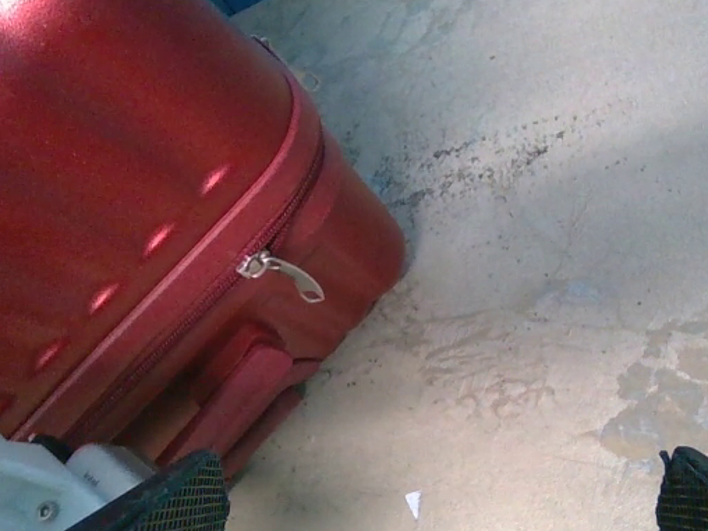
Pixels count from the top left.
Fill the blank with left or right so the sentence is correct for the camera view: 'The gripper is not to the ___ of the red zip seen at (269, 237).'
left

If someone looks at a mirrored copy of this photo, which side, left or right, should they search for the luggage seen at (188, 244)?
right

